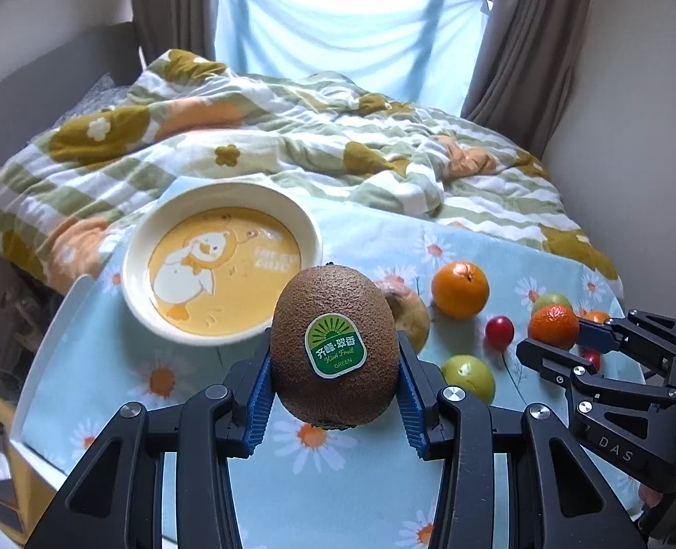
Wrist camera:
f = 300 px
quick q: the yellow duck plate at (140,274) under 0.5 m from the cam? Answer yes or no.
Yes

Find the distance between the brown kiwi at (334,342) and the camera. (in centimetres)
Around 9.1 cm

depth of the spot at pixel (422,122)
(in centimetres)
Around 96.6 cm

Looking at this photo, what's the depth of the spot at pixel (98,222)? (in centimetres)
Around 52.5 cm

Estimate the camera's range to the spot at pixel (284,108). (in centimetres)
Around 80.8 cm

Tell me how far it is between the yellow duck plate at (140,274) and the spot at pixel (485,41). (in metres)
Around 1.458 m

